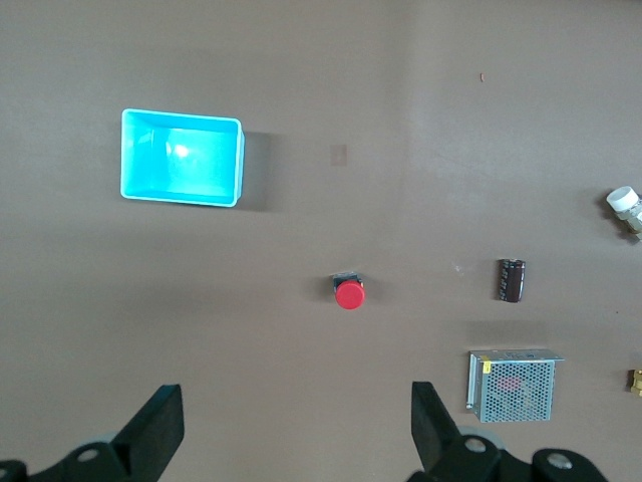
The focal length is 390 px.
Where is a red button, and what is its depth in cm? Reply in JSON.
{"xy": [351, 293], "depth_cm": 51.5}
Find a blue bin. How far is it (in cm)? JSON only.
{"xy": [182, 158], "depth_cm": 55.0}
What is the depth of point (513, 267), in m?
0.573
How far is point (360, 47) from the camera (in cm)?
53.8
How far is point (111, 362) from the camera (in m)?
0.588
